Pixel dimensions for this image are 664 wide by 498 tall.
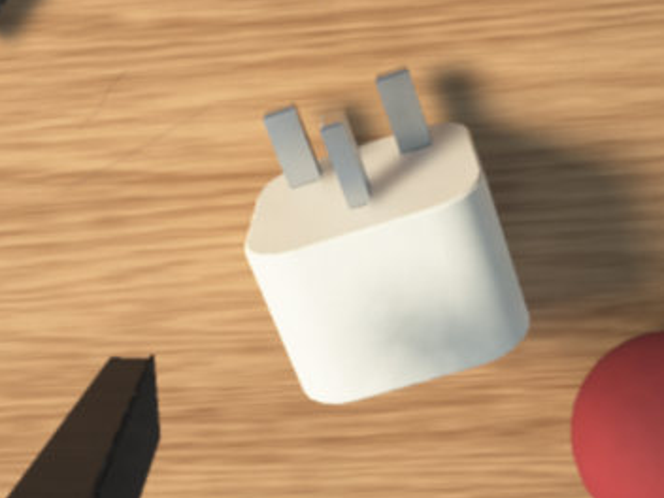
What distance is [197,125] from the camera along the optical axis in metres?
0.185

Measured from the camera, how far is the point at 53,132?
7.34 inches

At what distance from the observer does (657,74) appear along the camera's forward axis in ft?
0.581

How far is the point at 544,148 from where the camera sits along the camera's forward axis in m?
0.184

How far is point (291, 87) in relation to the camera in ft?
0.593

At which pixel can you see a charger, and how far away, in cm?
(383, 251), 14.9 cm

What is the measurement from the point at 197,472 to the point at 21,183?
79 mm

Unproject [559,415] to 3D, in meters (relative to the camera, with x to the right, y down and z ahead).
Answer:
(0.051, 0.038, 0.212)

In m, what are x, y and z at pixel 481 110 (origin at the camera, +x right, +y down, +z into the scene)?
(0.030, -0.028, 0.181)

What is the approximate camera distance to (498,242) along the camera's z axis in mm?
154

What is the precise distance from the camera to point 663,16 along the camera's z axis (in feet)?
0.565

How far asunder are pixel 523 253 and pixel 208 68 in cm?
7.6

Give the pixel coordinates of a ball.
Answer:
(646,434)

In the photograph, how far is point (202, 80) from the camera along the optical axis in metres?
0.181
